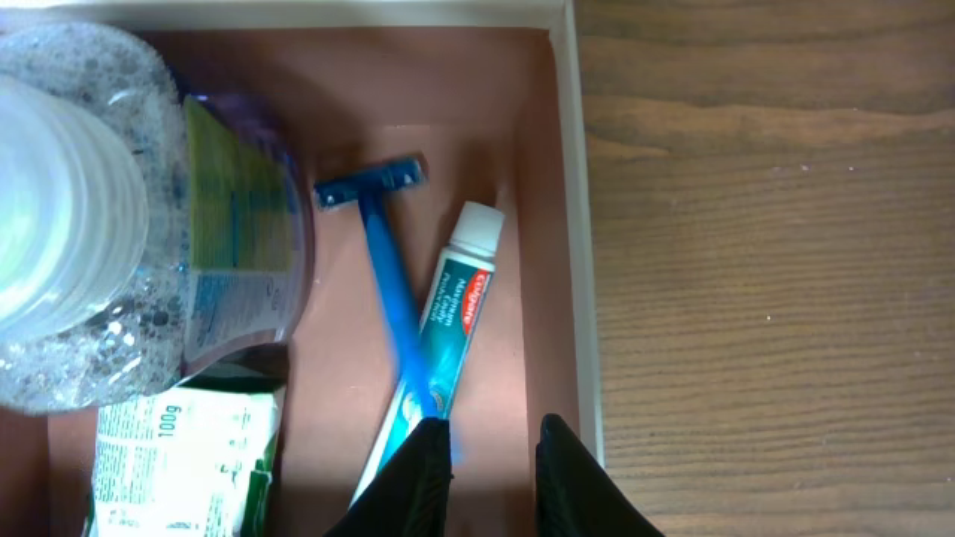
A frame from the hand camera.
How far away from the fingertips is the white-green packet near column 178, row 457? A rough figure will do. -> 12 centimeters, roughly.
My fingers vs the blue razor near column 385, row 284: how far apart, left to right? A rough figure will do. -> Roughly 4 centimeters to the left for the blue razor near column 385, row 284.
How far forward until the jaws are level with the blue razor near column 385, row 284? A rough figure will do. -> It's 10 centimeters.
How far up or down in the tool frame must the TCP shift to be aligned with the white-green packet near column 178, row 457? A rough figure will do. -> The up/down move of the end effector in its own frame that lines it up with the white-green packet near column 178, row 457 is 5 centimeters down.
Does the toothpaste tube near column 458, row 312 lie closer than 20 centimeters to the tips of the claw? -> Yes
